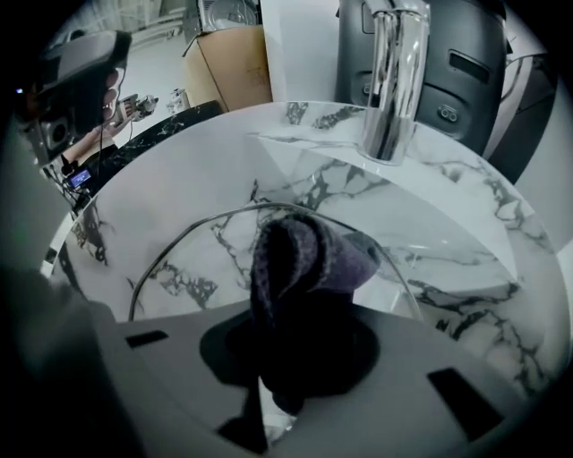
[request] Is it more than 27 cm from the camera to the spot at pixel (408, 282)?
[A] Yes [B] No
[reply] [B]
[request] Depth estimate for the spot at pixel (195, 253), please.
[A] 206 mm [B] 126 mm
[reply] [A]
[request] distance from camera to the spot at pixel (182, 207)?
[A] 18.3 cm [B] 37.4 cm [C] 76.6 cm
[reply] [A]
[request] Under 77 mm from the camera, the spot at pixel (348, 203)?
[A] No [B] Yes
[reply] [A]
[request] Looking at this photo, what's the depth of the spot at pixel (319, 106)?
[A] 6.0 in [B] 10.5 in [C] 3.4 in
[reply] [A]
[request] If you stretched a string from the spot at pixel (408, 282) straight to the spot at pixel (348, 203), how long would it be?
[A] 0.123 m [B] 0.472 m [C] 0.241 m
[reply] [A]
